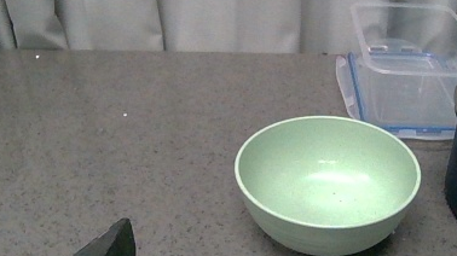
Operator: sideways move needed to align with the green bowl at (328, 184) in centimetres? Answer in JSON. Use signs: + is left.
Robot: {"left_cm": -3.1}
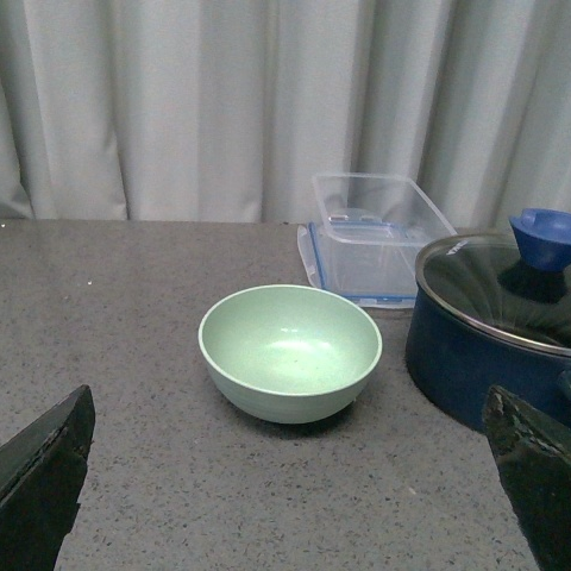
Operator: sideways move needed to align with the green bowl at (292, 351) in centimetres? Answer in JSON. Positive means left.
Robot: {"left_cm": -3.6}
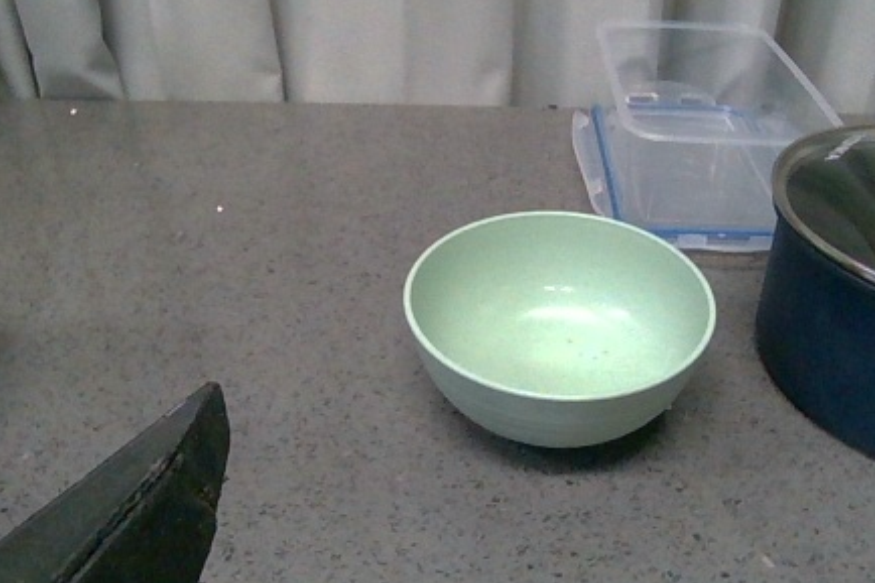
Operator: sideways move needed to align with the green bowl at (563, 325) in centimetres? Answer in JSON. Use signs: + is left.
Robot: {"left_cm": -3.6}
